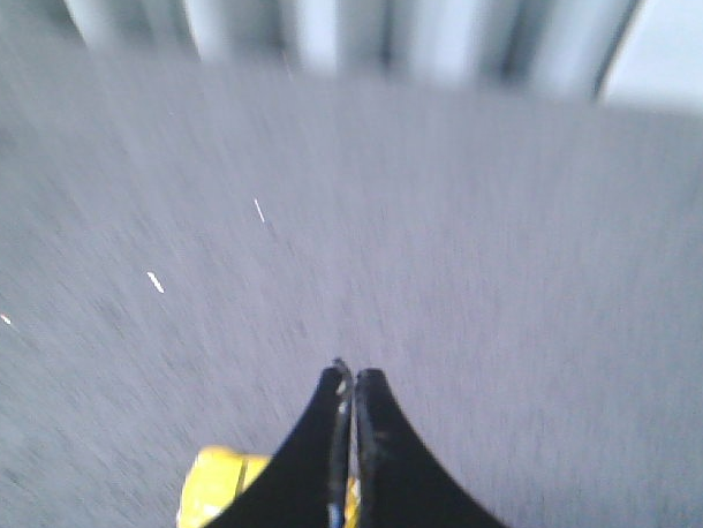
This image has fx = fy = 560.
Question: I'm wondering how far the surface at x=138, y=161 is from the surface at x=130, y=233.
Answer: 7.8 cm

Question: What's the range from the camera to the surface at x=75, y=151?
Answer: 49.7 cm

Question: Estimate how far from the lens the surface at x=430, y=170 is.
Answer: 50.3 cm

